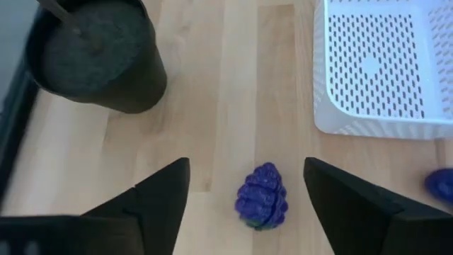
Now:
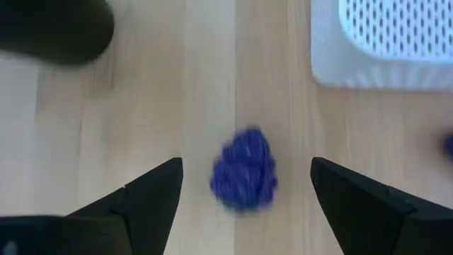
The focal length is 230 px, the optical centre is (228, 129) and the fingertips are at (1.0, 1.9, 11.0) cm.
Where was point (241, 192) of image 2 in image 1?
[259, 212]
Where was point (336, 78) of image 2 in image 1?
[332, 127]
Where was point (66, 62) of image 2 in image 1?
[128, 110]
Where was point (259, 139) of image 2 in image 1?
[273, 170]
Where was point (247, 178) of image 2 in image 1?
[264, 201]
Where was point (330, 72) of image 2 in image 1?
[327, 123]
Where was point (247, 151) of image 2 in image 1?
[264, 179]
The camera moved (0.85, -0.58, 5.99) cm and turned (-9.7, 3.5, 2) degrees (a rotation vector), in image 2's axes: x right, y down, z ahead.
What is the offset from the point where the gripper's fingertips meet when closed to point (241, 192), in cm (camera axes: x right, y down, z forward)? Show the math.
Match in image 1: (259, 212)
Lens distortion: small
With the camera's turn undone = (259, 212) rotated by (9.7, -3.5, -2) degrees = (246, 169)
Shift in y = 169 - 192 = -23 px
Pixels from centre = 169 - 129 = 40 px
Depth = (focal length · move down - pixels from centre · move ahead) / shift = (230 · (-0.58) - 40 · 5.99) / (-23) = (-133.4 - 239.6) / (-23) = -373 / (-23) = 16.2 cm
Right of the camera = (x - centre x) · depth / focal length = (241 - 228) · 16.2 / 230 = 0.9 cm
Down from the camera = (y - centre y) · depth / focal length = (192 - 129) · 16.2 / 230 = 4.4 cm
From the fingertips = (right, down, depth) - fingertips = (0.9, 4.4, 16.2) - (1.0, 1.9, 11.0) = (-0.1, 2.5, 5.2) cm
Would closing now pinch that exact spot? no
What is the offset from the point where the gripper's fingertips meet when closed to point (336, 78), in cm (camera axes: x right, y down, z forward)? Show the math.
Match in image 1: (332, 127)
Lens distortion: small
With the camera's turn undone = (332, 127) rotated by (9.7, -3.5, -2) degrees = (316, 85)
Shift in x = 316 - 336 = -20 px
Pixels from centre = 316 - 228 = 88 px
Depth = (focal length · move right - pixels from centre · move ahead) / shift = (230 · 0.85 - 88 · 5.99) / (-20) = (195.5 - 527.12) / (-20) = -331.62 / (-20) = 16.6 cm
Right of the camera = (x - centre x) · depth / focal length = (336 - 228) · 16.6 / 230 = 7.8 cm
Down from the camera = (y - centre y) · depth / focal length = (78 - 129) · 16.6 / 230 = -3.7 cm
From the fingertips = (right, down, depth) - fingertips = (7.8, -3.7, 16.6) - (1.0, 1.9, 11.0) = (6.8, -5.6, 5.6) cm
Would closing now pinch that exact spot? no
